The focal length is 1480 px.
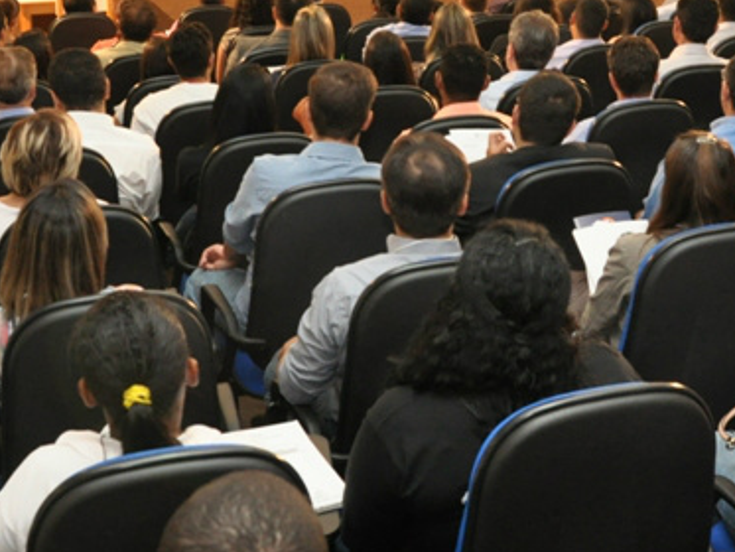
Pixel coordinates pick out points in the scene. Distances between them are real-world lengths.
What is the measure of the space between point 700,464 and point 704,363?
0.94 m

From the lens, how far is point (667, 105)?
481 centimetres

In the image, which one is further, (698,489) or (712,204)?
(712,204)

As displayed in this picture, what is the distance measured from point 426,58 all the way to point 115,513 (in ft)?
15.0

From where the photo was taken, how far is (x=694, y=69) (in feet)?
18.1

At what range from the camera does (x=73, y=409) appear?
2954 mm

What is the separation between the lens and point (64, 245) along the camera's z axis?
3.04 metres

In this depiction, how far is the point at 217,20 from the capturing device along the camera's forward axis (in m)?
7.81

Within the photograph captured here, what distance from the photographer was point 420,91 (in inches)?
209

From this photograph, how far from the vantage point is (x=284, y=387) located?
11.1 feet

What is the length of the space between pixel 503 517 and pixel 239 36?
14.9 ft

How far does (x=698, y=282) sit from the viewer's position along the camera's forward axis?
10.5ft

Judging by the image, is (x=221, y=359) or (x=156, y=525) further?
(x=221, y=359)

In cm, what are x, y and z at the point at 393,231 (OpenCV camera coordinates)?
(7, -12, 392)

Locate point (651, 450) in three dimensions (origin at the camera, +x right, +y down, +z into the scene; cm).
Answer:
(45, 27, 234)

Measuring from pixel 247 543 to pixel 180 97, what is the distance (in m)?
4.01

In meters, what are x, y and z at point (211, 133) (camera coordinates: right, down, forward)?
(-0.55, -0.51, 5.26)

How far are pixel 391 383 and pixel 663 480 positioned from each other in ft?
1.68

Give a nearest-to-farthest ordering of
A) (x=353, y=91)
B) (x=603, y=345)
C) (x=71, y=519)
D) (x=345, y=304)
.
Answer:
1. (x=71, y=519)
2. (x=603, y=345)
3. (x=345, y=304)
4. (x=353, y=91)

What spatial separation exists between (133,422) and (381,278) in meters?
0.80

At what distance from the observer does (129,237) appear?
3.67m

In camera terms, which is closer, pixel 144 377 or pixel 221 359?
pixel 144 377

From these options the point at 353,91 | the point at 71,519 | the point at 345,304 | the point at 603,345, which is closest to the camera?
the point at 71,519
